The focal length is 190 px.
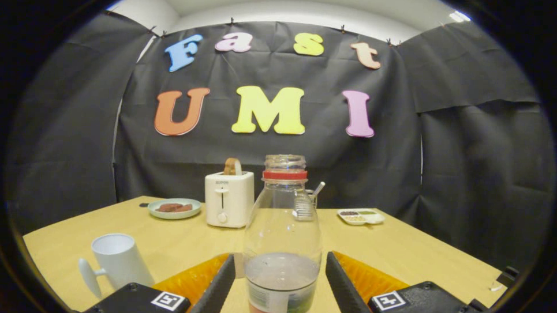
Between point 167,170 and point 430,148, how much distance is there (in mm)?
1427

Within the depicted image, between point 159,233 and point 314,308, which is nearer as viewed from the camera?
point 314,308

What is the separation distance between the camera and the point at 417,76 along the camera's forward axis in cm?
86.2

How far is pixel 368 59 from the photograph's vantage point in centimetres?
97.6

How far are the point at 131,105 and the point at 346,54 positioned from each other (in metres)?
1.397

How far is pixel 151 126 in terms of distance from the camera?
892mm

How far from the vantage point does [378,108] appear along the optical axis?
0.910 meters

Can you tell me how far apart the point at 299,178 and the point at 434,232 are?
3.515 feet

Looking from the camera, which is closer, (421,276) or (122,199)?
(421,276)

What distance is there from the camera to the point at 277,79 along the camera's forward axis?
0.940 meters

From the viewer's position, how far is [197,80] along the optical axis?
94.0 centimetres

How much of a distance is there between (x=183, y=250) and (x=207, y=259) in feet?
0.237

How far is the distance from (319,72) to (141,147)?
1098 millimetres

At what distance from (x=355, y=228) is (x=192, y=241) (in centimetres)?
46.1

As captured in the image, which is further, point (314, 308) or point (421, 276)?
point (421, 276)

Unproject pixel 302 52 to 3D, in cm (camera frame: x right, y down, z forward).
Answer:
(13.9, -73.3, 97.7)

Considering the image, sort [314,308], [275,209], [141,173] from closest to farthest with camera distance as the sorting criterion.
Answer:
[275,209]
[314,308]
[141,173]

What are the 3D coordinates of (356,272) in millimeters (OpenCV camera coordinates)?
(54, 88, 96)

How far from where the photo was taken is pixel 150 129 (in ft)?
2.916

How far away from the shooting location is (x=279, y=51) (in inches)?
38.37

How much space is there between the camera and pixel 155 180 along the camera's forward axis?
2.790 ft

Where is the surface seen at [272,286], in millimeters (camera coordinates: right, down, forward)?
(-5, 107, 105)

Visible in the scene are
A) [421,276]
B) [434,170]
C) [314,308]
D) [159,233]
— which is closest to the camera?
[314,308]
